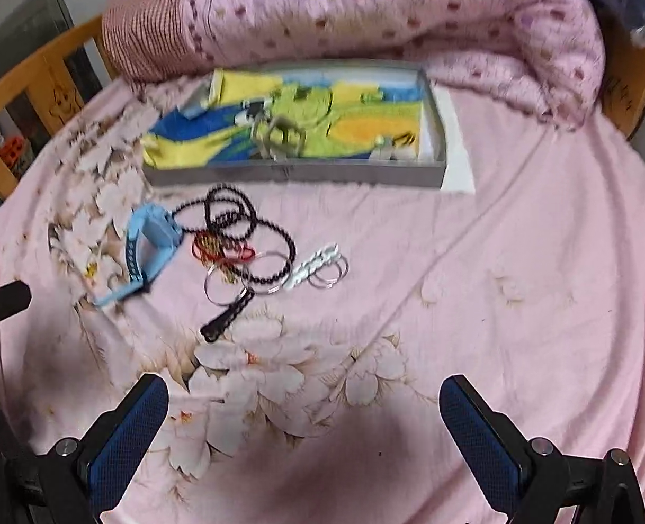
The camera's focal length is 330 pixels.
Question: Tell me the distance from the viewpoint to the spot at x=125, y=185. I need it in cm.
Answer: 37.3 cm

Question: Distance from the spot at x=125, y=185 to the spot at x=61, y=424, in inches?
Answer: 12.2 in

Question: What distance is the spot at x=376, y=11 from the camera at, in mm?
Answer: 354 mm

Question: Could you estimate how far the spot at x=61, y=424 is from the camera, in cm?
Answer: 19.4 cm

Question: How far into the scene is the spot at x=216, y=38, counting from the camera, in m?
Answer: 0.440 m

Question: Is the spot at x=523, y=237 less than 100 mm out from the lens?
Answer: no

